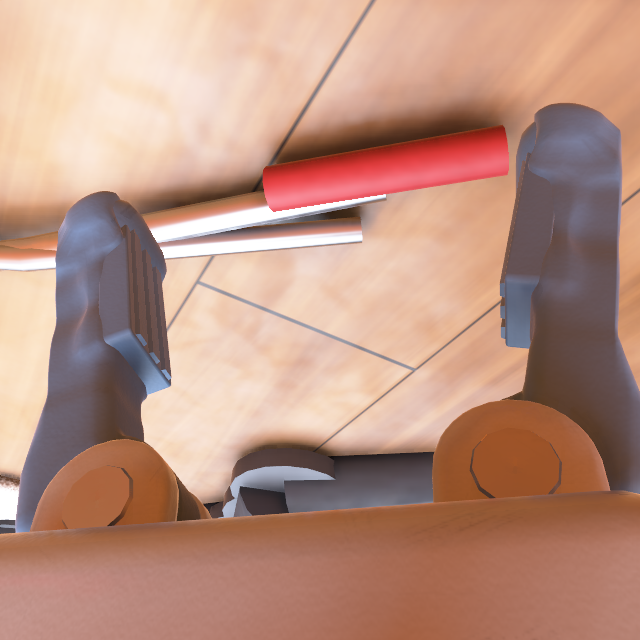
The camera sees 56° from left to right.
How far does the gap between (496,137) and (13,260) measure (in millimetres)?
181

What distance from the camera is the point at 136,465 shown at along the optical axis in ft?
0.251

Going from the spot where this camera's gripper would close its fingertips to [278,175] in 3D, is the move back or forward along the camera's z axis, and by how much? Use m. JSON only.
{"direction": "forward", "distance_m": 0.083}

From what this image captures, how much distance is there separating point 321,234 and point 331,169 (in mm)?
32

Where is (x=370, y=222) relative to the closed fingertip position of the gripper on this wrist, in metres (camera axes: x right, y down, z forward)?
(0.019, -0.013, 0.115)

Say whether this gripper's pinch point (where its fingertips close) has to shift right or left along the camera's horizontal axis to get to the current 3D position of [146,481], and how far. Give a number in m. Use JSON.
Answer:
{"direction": "left", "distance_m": 0.023}

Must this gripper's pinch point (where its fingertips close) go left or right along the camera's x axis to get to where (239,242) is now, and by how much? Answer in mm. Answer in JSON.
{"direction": "left", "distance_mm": 31}

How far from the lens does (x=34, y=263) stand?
0.229 m

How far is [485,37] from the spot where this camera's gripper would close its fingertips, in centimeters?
9.7

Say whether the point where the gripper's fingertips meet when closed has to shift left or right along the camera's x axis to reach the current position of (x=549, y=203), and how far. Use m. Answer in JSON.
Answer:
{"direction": "right", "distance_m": 0.034}

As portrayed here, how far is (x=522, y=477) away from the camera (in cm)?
6.3

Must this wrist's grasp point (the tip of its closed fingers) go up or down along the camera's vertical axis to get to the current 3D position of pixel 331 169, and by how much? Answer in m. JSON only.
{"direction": "up", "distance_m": 0.025}

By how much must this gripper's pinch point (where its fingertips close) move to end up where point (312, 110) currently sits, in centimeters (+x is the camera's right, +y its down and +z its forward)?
(-0.3, -4.5, 8.0)

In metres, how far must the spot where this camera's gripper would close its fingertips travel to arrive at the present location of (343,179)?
0.082

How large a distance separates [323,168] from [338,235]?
3.3 cm

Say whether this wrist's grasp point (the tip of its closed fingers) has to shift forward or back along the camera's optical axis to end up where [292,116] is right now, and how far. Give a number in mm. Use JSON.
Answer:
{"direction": "forward", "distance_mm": 82}

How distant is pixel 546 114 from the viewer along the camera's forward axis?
99 millimetres

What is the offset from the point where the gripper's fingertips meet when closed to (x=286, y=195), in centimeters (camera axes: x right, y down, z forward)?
(-1.2, -1.7, 8.3)

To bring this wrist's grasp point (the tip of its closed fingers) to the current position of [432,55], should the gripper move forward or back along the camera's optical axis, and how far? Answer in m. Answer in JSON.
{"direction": "forward", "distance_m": 0.064}

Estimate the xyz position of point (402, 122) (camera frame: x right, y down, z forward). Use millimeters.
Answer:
(28, -67, 202)
